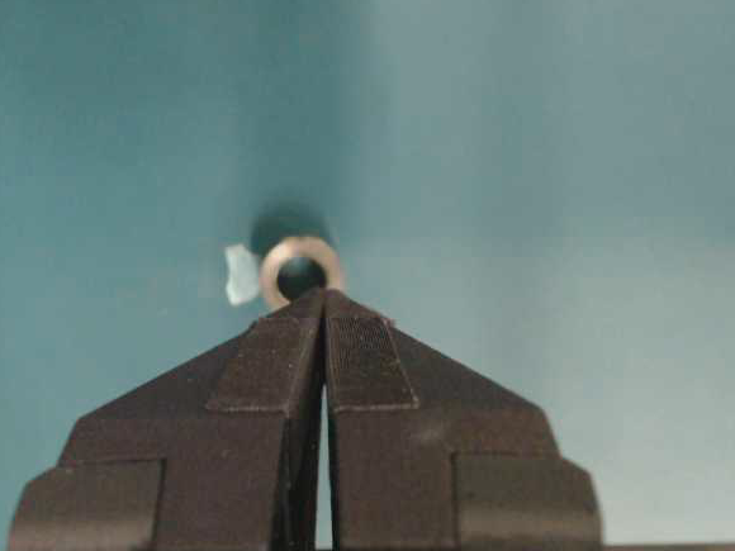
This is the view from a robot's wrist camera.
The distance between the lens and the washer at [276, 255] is 23.3 cm.
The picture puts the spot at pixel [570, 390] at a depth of 26.1 cm.
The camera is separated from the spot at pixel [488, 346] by 25.7 cm.
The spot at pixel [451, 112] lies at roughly 24.5 cm from the camera.
